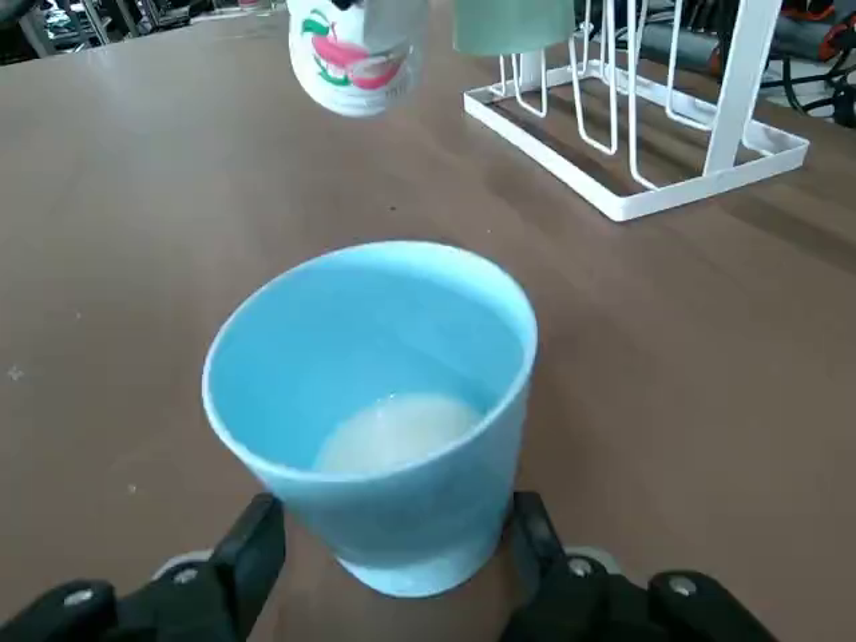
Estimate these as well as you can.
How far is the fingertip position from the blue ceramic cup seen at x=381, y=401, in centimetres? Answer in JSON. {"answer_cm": 4}
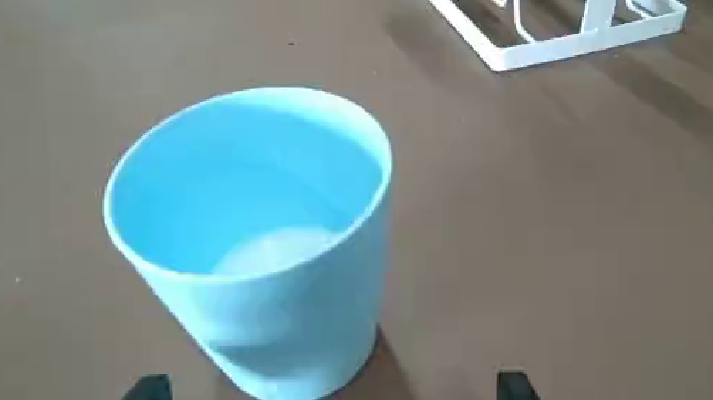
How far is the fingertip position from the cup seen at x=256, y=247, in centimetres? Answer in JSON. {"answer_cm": 6}
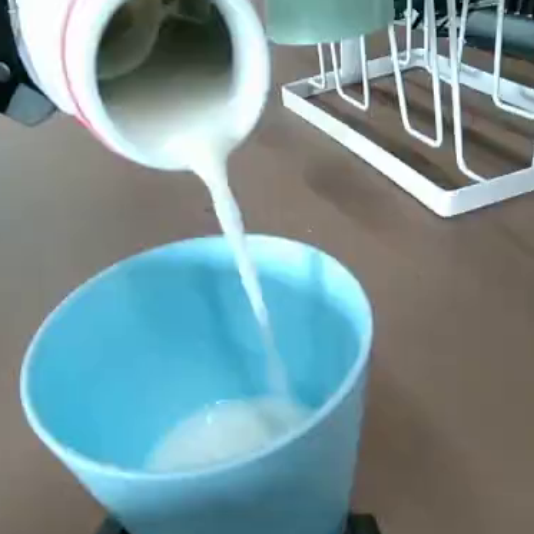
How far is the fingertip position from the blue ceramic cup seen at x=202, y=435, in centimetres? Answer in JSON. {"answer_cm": 3}
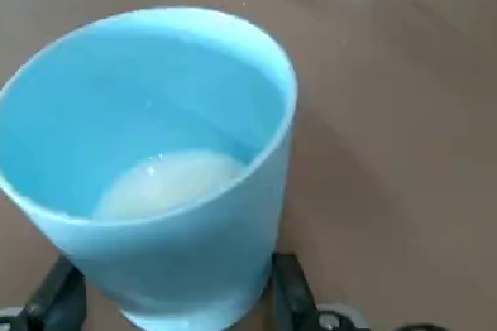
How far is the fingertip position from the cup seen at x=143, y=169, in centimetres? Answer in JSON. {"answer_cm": 4}
